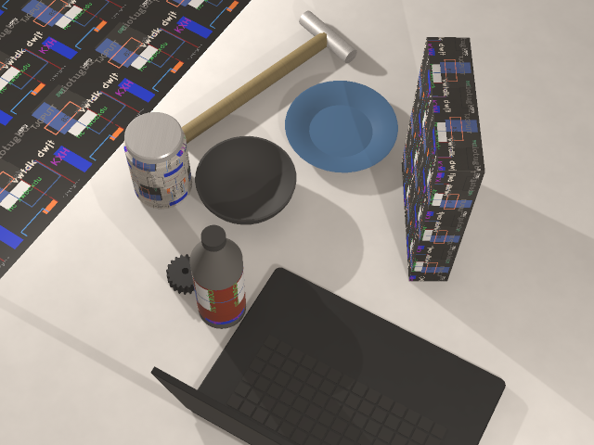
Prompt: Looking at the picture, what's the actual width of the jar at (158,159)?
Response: 0.08 metres

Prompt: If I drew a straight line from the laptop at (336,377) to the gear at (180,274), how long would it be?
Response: 0.26 metres

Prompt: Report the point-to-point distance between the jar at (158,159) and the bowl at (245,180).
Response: 0.17 metres

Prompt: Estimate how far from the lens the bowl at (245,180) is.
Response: 1.41 metres

